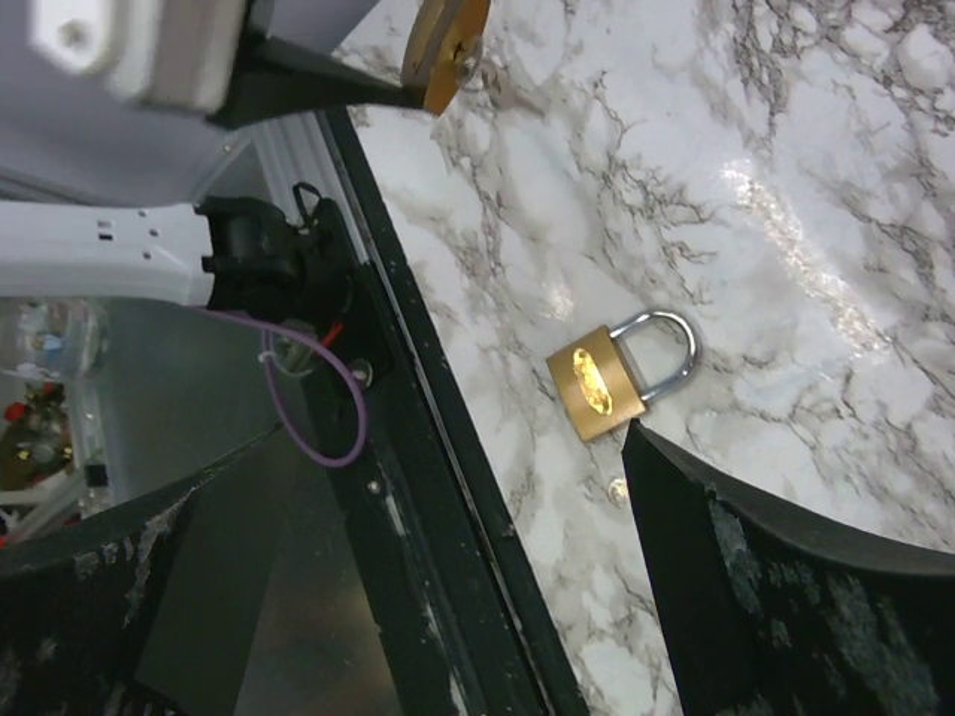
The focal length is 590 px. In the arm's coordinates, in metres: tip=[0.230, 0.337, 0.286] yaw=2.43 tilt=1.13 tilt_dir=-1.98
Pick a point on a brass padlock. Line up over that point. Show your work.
Brass padlock: at (602, 396)
Where the gripper would land: (698, 450)
Offset right in the picture ≈ -0.056 m
Offset up in the picture ≈ 0.037 m
Picture right, in the arm's axes = (cos(yaw), sin(yaw)) = (cos(2.43), sin(2.43)) = (-0.757, 0.653)
Picture up, in the arm's axes = (-sin(yaw), cos(yaw)) = (-0.653, -0.757)
Move = offset right × picture right + offset up × picture up = -0.056 × (-0.757, 0.653) + 0.037 × (-0.653, -0.757) = (0.018, -0.065) m
New position = tip + move = (0.230, 0.337) + (0.018, -0.065) = (0.248, 0.272) m
Length of the move = √(0.018² + (-0.065)²) = 0.067 m
Lined up before the move (within 0.02 m)? 0.067 ≥ 0.02, so no
